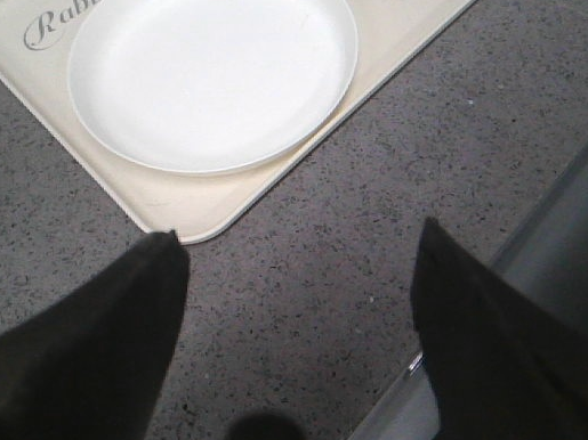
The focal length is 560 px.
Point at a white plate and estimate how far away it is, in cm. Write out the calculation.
Location: (216, 58)
Opposite edges: (70, 61), (355, 61)
Size in pixels = 355 - 70 = 285 px
True size ≈ 18.1 cm
Distance from the camera = focal length · true size / size in pixels = 560 · 18.1 / 285 = 35.6 cm
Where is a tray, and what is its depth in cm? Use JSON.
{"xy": [21, 26], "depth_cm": 40.4}
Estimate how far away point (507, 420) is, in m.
0.08
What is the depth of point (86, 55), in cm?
36.7
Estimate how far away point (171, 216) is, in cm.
31.5
